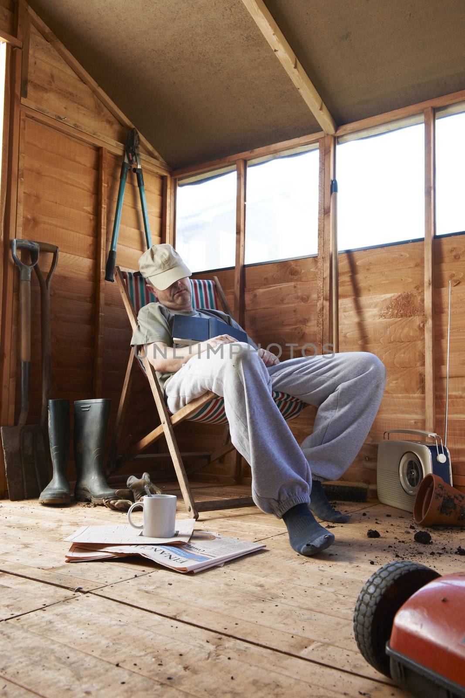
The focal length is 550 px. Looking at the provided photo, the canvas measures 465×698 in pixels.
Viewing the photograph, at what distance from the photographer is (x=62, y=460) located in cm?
234

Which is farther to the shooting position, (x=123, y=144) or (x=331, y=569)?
(x=123, y=144)

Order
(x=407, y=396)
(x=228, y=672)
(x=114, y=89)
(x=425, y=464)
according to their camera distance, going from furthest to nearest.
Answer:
(x=114, y=89) > (x=407, y=396) > (x=425, y=464) > (x=228, y=672)

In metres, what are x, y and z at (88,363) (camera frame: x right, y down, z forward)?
(-0.74, 0.08, 2.85)

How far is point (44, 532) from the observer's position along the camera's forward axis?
1674 mm

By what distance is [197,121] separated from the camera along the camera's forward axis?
3.00 metres

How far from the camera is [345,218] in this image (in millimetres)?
2770

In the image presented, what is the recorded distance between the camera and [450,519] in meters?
1.77

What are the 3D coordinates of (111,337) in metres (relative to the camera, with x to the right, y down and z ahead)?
(-0.64, -0.06, 2.93)

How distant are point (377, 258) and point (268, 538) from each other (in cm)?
150

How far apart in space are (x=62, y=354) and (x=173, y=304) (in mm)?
672

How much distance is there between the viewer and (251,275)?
9.81 feet

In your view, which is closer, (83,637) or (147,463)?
(83,637)

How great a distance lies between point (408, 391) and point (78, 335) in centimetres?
163

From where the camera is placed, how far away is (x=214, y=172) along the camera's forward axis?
3.24 metres

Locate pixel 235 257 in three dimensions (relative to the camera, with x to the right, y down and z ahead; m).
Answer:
(0.02, -0.50, 3.04)

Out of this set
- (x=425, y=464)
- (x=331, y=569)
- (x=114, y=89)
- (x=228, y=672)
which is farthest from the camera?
(x=114, y=89)

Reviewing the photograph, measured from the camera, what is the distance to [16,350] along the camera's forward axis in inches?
97.7

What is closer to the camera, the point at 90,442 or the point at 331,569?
the point at 331,569

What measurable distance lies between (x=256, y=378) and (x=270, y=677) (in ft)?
3.11

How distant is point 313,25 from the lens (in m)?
2.35

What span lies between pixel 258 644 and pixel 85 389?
83.9 inches

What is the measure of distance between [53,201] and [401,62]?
1722 millimetres
